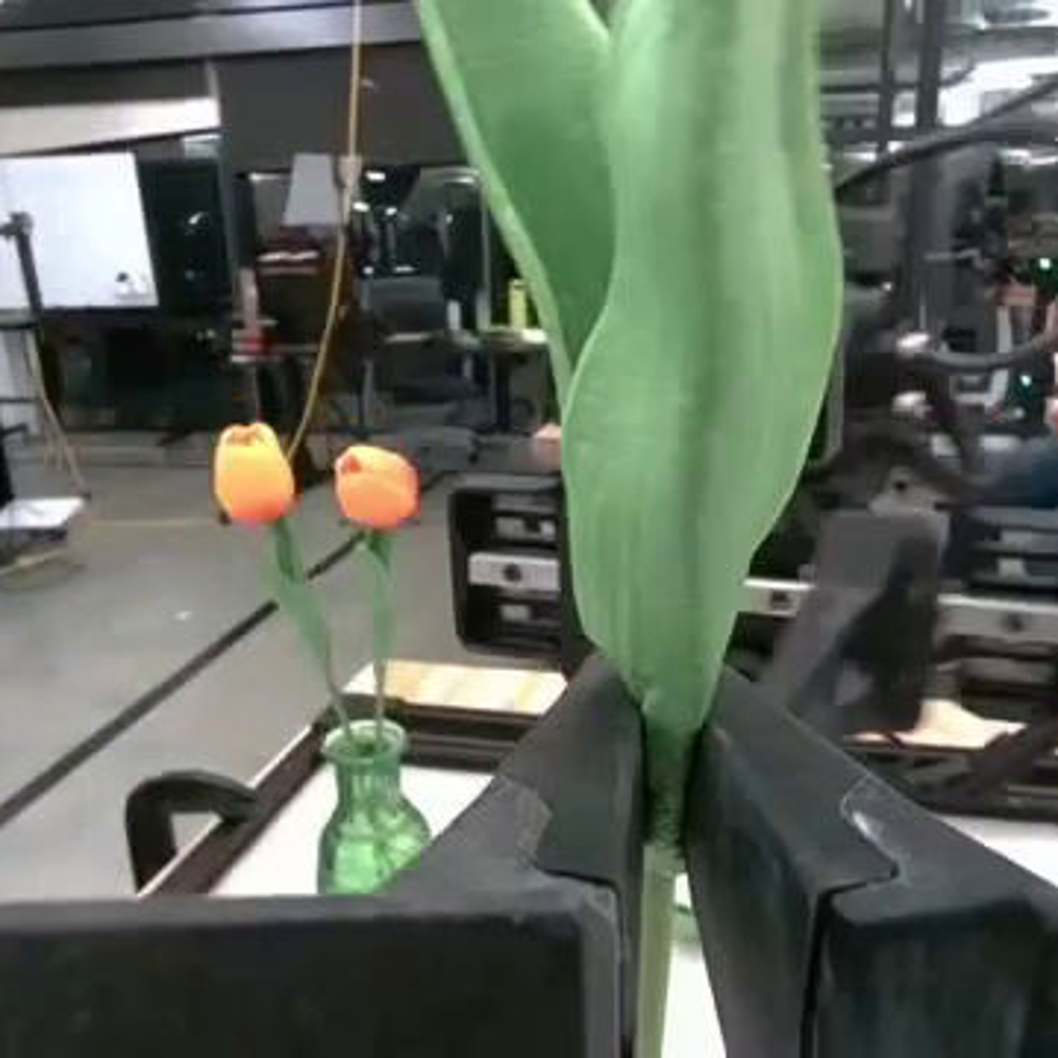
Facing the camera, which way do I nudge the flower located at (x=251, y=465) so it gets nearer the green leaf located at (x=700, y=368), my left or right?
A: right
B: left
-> B: left
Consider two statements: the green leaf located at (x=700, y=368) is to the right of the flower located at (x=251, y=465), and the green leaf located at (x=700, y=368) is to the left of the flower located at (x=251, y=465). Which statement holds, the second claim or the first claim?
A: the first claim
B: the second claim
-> A: the first claim
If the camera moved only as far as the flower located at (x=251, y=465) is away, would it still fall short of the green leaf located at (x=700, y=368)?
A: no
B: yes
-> A: no
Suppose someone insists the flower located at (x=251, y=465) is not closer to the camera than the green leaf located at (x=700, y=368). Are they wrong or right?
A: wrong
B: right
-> B: right
